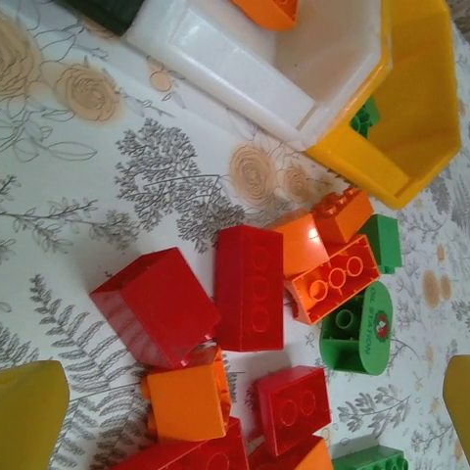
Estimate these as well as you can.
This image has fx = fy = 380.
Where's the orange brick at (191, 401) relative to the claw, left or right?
left

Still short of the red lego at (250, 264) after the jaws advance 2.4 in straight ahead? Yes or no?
yes

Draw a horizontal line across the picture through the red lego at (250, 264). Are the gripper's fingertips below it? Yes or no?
yes

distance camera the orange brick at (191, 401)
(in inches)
6.3

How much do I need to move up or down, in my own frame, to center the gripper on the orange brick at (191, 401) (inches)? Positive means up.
-2.4

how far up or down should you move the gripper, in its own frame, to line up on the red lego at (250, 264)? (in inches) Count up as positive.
-1.1

